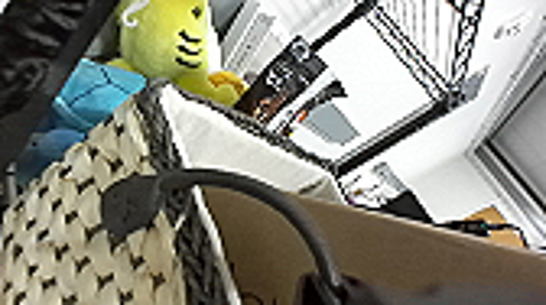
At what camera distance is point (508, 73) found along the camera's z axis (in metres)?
1.67

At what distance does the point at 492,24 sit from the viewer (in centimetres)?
116.6

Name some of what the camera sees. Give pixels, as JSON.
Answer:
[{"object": "woven wall", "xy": [73, 212]}, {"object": "blue plush", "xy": [76, 92]}]

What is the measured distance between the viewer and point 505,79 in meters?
1.74

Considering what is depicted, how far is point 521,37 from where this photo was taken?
1.37m

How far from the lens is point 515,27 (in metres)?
1.27
